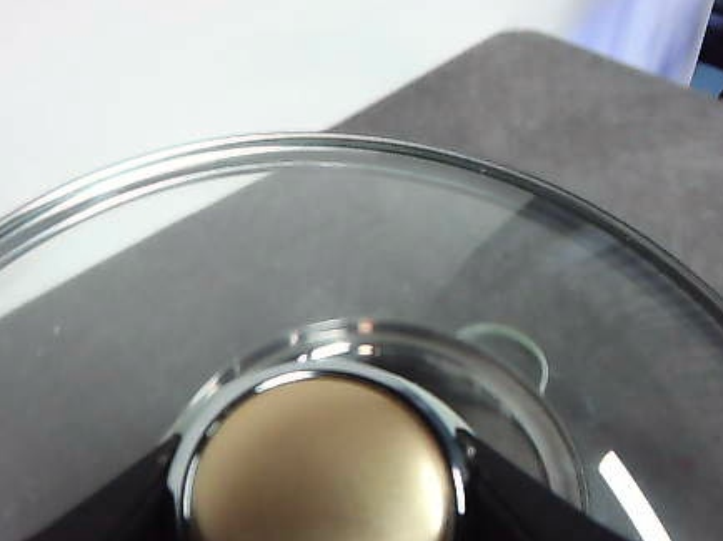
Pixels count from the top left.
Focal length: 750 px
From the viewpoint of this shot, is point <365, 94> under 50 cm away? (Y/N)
N

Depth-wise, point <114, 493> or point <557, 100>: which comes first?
point <114, 493>

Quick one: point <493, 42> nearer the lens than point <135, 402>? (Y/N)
N

